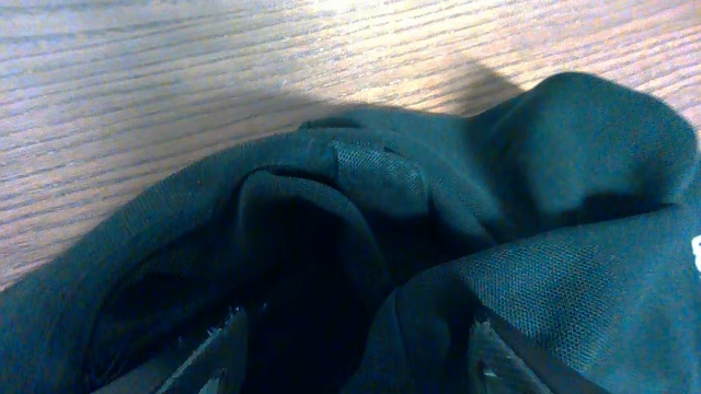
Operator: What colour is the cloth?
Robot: The cloth is a dark teal green.
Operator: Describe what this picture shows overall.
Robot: A piece of dark fabric with a stitched seam lies bunched up on a surface with a wood-grain pattern, filling most of the view. Blurry dark tips, probably the gripper's, show at the bottom edge, and a small bit of something white is visible at the right edge.
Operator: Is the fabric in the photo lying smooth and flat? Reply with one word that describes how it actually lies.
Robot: Crumpled
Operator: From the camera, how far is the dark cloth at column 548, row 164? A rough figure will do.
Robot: I'd estimate 152 mm.
